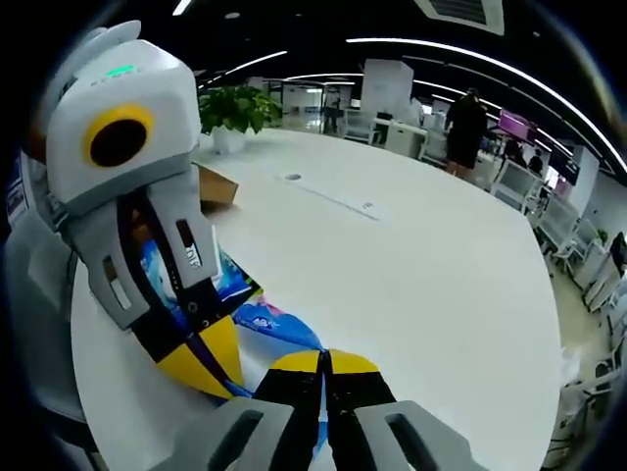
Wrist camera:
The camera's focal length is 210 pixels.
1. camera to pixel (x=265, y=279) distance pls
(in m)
0.248
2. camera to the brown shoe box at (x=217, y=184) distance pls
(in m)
0.315
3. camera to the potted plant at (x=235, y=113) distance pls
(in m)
0.580
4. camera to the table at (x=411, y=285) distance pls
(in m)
0.252
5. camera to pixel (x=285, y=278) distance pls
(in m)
0.252
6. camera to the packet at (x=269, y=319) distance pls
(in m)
0.152
